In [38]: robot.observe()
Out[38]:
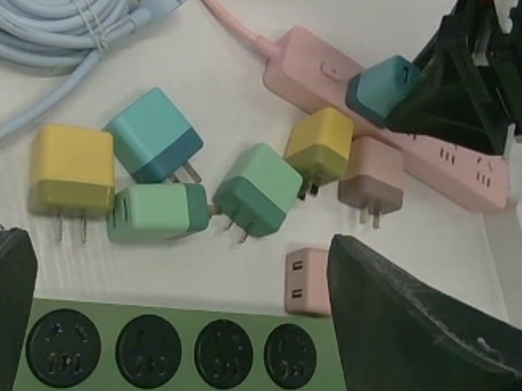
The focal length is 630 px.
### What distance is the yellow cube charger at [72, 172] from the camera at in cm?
about 31.6 centimeters

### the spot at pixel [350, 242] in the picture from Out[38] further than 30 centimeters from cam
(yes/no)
no

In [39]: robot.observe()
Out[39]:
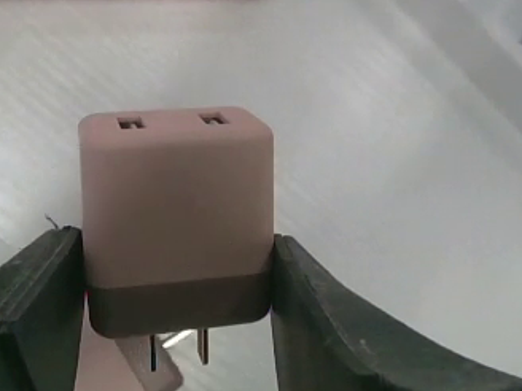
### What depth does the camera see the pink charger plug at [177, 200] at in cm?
about 12.2 centimeters

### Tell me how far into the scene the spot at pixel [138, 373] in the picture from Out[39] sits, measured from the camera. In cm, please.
about 21.4 centimeters

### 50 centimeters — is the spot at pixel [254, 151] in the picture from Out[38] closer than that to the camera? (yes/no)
yes

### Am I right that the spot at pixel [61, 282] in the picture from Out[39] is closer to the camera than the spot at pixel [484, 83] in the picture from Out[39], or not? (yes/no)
yes

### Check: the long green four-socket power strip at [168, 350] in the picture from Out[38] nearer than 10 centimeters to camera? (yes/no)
no

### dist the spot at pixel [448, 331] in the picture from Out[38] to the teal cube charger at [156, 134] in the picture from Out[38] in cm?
about 27.9 centimeters

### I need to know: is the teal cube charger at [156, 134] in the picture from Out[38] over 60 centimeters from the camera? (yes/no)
no

